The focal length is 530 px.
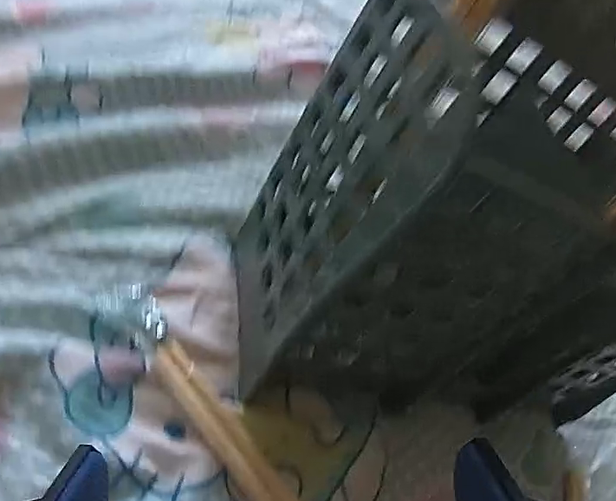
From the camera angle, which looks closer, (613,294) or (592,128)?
(613,294)

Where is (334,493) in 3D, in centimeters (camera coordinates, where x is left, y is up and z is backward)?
(-0.9, -7.5, -15.4)

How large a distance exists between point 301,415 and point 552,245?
0.310 feet

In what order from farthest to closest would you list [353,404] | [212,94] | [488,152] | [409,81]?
[212,94] > [353,404] > [409,81] > [488,152]

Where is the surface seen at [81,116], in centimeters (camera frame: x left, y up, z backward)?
(8.9, 5.6, -19.6)

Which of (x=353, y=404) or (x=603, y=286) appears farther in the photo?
(x=353, y=404)

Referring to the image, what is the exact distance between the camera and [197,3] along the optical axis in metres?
0.30

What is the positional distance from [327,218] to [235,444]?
0.07m

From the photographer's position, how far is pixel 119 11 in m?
0.26

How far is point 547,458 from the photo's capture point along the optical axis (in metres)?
0.21

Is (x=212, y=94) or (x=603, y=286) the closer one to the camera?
(x=603, y=286)

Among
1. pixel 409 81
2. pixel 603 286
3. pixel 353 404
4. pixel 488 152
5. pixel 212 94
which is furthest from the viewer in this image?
pixel 212 94

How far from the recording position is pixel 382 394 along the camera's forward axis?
0.18 meters

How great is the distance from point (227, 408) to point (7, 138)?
0.13m

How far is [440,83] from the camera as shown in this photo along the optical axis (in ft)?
0.34

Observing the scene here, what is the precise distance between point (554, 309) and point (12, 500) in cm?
15.5

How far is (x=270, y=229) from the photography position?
0.17 metres

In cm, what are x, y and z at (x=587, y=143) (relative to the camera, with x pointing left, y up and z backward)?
(-10.9, 4.4, -18.6)

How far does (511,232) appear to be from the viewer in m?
0.11

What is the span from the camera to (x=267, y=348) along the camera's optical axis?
153mm

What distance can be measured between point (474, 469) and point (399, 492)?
8.0 centimetres

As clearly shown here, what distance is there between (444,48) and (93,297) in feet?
0.40

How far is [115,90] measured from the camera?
21.3 centimetres
